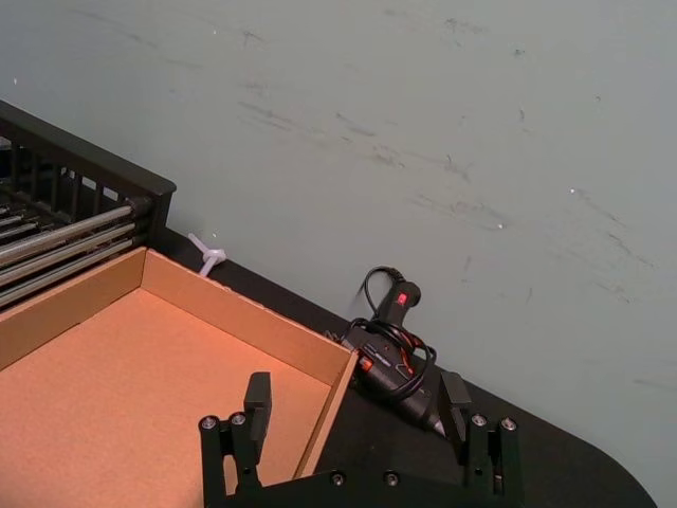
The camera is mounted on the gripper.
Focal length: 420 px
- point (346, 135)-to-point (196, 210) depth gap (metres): 0.077
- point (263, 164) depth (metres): 0.416
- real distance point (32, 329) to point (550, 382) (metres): 0.434
